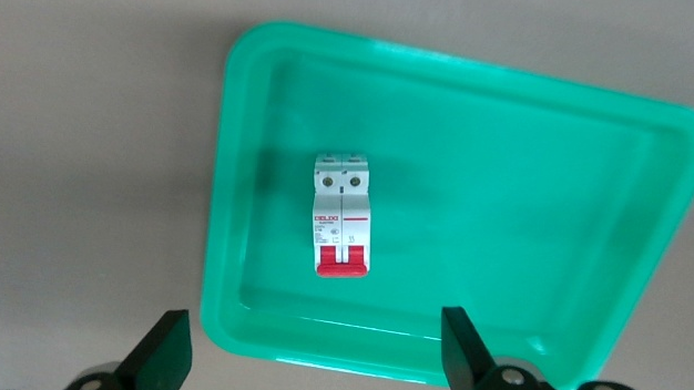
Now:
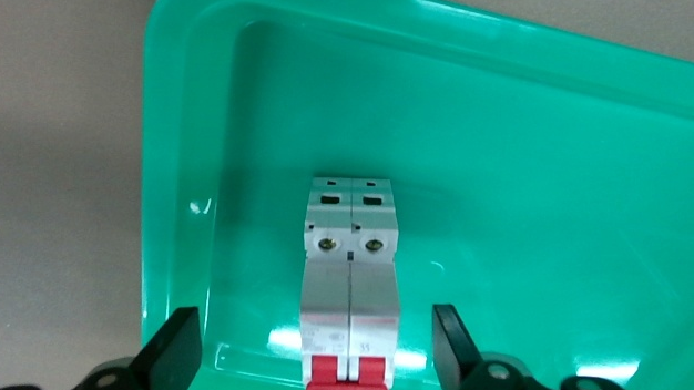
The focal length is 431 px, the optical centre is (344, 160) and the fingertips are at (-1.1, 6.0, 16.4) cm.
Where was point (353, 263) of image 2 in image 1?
[343, 194]
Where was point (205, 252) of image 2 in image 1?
[247, 209]
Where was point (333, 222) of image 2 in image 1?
[330, 169]
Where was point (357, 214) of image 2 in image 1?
[345, 166]
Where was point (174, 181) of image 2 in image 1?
[235, 158]
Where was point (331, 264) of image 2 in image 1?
[330, 195]
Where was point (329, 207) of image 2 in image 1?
[328, 163]
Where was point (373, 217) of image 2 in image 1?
[354, 167]
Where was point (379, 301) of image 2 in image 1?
[359, 209]
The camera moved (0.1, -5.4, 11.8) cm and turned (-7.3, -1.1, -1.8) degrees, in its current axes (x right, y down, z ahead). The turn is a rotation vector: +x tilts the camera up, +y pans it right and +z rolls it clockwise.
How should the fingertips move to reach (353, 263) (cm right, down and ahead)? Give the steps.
Match in image 1: (343, 194)
Lens distortion: small
Corrected for the turn = (343, 194) rotated by (7.3, 1.1, 1.8) degrees = (351, 139)
Shift in y = 139 − 263 = -124 px
Pixels from centre = 139 − 160 = -21 px
Depth = (focal length × move down − pixels from centre × move ahead) / shift = (431 × (-5.4) − (-21) × 11.8) / (-124) = (-2327.4 − (-247.8)) / (-124) = -2079.6 / (-124) = 16.8 cm
Right of the camera = (x − centre x) × depth / focal length = (353 − 344) × 16.8 / 431 = 0.4 cm
Down from the camera = (y − centre y) × depth / focal length = (263 − 160) × 16.8 / 431 = 4.0 cm
From the fingertips = (right, down, depth) − fingertips = (0.4, 4.0, 16.8) − (-1.1, 6.0, 16.4) = (1.5, -2.0, 0.4) cm
Between the fingers? no
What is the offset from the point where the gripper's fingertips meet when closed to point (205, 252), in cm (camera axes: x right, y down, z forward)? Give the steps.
Match in image 1: (247, 209)
Lens distortion: small
Corrected for the turn = (247, 209) rotated by (7.3, 1.1, 1.8) degrees = (256, 151)
Shift in y = 151 − 252 = -101 px
Pixels from centre = 151 − 160 = -9 px
Depth = (focal length × move down − pixels from centre × move ahead) / shift = (431 × (-5.4) − (-9) × 11.8) / (-101) = (-2327.4 − (-106.2)) / (-101) = -2221.2 / (-101) = 22.0 cm
Right of the camera = (x − centre x) × depth / focal length = (205 − 344) × 22.0 / 431 = -7.1 cm
Down from the camera = (y − centre y) × depth / focal length = (252 − 160) × 22.0 / 431 = 4.7 cm
From the fingertips = (right, down, depth) − fingertips = (-7.1, 4.7, 22.0) − (-1.1, 6.0, 16.4) = (-6.0, -1.3, 5.6) cm
Between the fingers? no
